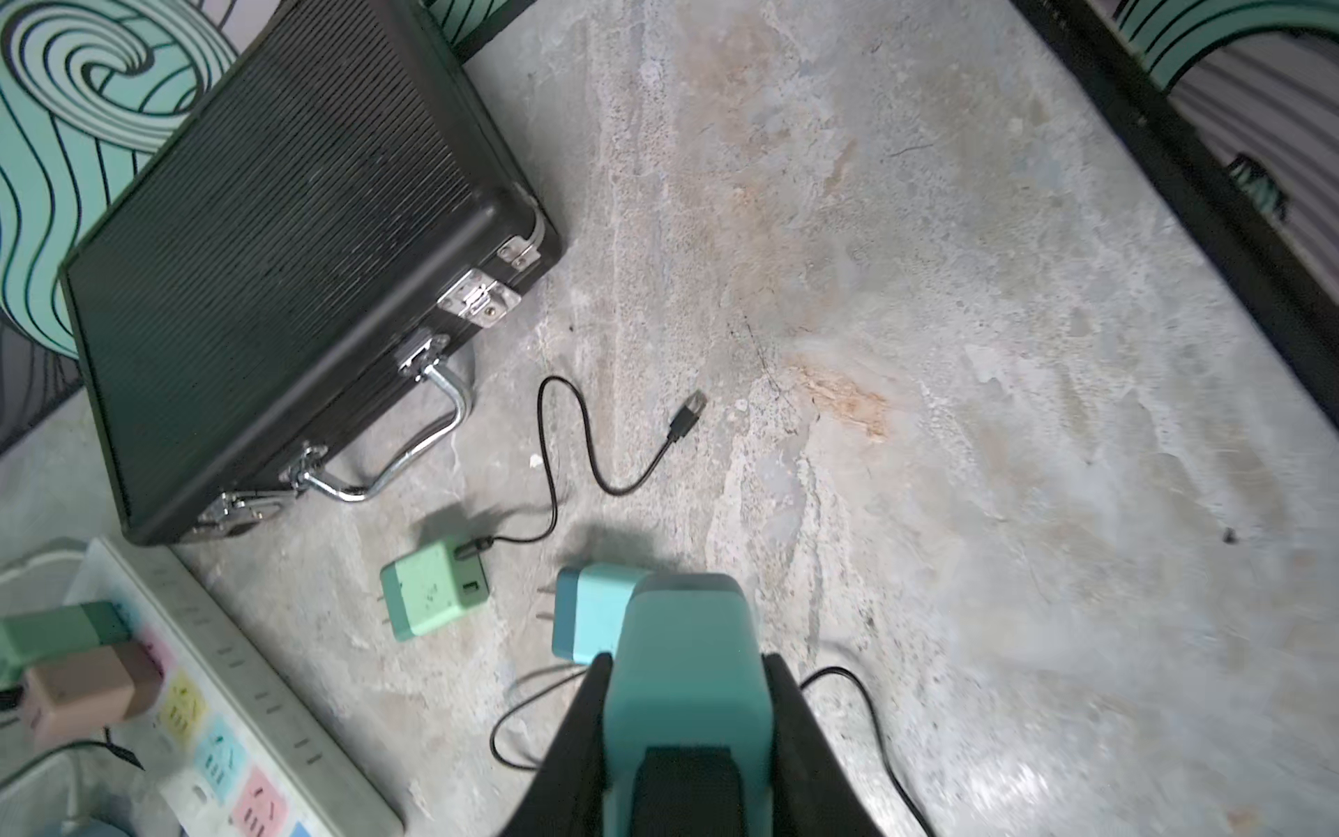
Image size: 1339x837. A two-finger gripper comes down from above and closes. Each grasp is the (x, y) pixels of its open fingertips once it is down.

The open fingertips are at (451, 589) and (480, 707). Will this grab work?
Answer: No

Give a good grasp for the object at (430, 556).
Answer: [[441, 522], [474, 633]]

